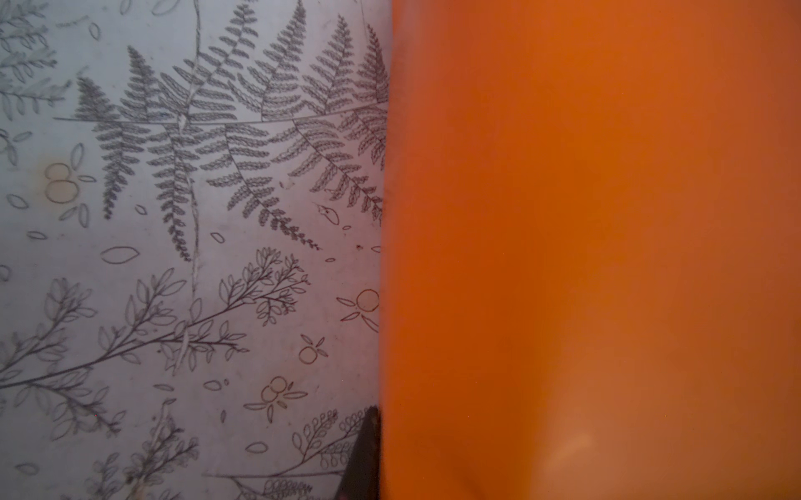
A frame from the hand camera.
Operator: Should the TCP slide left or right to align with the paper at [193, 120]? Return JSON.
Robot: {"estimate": "left"}
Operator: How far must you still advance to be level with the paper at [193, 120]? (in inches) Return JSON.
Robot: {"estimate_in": 2.2}
